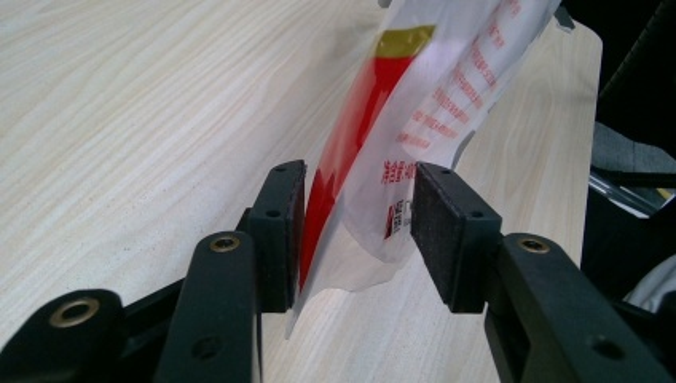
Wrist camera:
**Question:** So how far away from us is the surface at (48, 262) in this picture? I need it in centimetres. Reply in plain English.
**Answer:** I'd estimate 17.2 cm.

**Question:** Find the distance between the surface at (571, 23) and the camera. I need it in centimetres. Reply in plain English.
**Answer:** 43.5 cm from the camera.

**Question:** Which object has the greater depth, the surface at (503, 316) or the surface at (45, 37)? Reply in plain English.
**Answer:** I'd go with the surface at (45, 37).

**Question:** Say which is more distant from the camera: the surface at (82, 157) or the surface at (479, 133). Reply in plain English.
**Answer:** The surface at (479, 133) is the more distant one.

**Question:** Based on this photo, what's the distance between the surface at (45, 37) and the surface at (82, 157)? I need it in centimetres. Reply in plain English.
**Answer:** Roughly 10.8 cm in a straight line.

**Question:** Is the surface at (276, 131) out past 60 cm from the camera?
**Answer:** Nope.

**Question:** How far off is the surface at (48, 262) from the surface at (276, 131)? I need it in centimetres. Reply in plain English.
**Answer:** Best guess: 14.7 cm.

